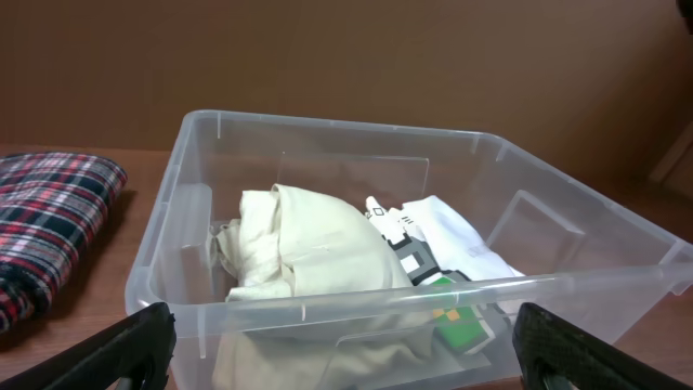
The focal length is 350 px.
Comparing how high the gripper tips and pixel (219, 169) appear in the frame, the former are lower.
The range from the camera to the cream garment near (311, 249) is 291 millimetres.
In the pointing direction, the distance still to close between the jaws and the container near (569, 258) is 227 millimetres.
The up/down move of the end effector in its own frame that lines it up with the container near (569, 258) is 146 millimetres down.
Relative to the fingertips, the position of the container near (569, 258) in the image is higher.
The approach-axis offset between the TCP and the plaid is 239 millimetres.
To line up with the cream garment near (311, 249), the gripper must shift left.
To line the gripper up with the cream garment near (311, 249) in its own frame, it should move 30 millimetres left and 96 millimetres down.
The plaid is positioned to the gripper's left.
